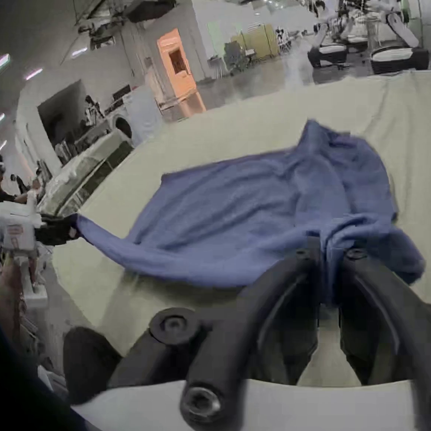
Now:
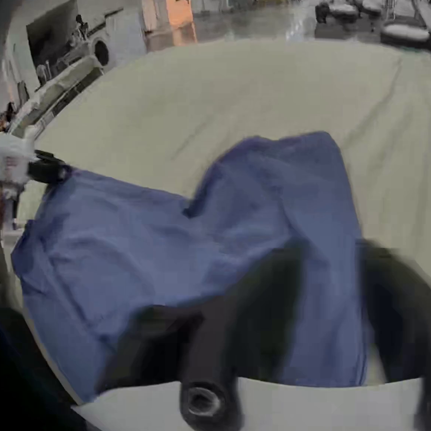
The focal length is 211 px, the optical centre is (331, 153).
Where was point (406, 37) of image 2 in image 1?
[393, 60]
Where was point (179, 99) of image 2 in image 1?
[235, 144]
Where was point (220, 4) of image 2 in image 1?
[219, 69]
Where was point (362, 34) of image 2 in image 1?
[355, 68]
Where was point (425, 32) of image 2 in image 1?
[408, 51]
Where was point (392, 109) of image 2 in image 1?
[384, 118]
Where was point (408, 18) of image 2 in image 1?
[391, 41]
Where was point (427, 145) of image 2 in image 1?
[410, 132]
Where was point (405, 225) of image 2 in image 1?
[402, 171]
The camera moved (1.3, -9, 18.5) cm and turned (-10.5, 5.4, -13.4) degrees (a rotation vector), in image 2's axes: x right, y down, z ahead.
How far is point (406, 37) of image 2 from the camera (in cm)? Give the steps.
In image 1: (393, 60)
Lens distortion: too large to triangulate
Depth ≈ 184.6 cm
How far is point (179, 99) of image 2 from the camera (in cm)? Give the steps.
In image 1: (235, 144)
Lens distortion: too large to triangulate
Depth ≈ 39.1 cm
